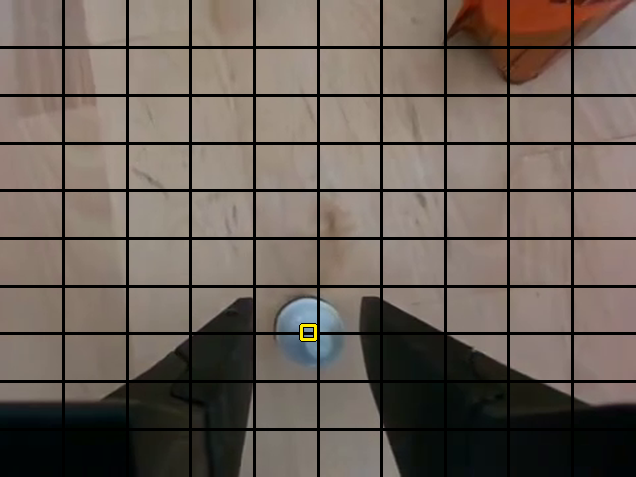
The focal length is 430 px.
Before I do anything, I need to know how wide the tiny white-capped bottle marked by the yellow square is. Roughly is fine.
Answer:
16 millimeters.
